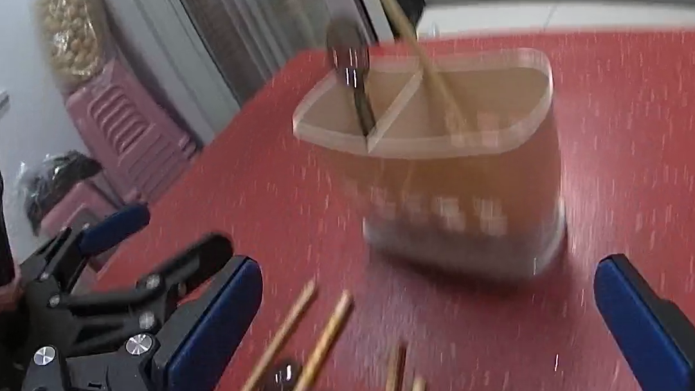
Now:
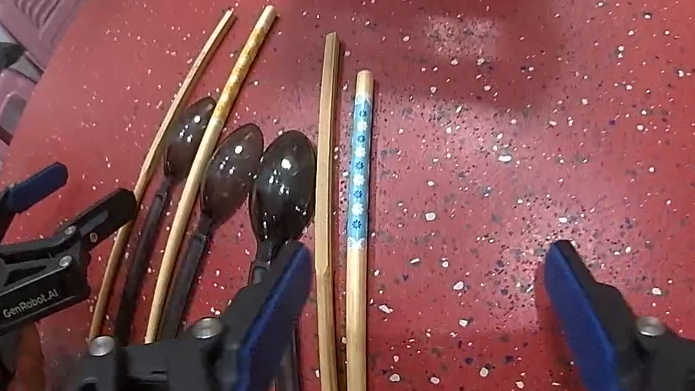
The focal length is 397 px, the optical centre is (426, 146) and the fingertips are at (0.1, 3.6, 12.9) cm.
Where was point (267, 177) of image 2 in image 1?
out of view
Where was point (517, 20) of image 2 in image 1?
[541, 343]
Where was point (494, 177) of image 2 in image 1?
out of view
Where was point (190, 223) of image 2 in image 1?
out of view
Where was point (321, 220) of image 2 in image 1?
out of view
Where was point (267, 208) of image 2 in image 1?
out of view
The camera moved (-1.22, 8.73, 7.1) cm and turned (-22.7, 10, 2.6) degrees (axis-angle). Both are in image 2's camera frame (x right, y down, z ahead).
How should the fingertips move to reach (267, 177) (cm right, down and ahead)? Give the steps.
In image 1: out of view, so can't triangulate
Depth ~ 16.7 cm
Right of the camera ~ -7.1 cm
Down from the camera ~ 1.4 cm
Offset = (right, down, depth) - fingertips = (-7.1, 1.4, 16.7) - (0.1, 3.6, 12.9) = (-7.2, -2.2, 3.8) cm
Is that point where the fingertips would close? no
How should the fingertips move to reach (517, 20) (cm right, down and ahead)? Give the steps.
In image 1: (541, 343)
Lens distortion: too large to triangulate
Depth ~ 18.7 cm
Right of the camera ~ 4.6 cm
Down from the camera ~ -6.3 cm
Offset = (right, down, depth) - fingertips = (4.6, -6.3, 18.7) - (0.1, 3.6, 12.9) = (4.5, -9.9, 5.8) cm
Is that point where the fingertips would close? no
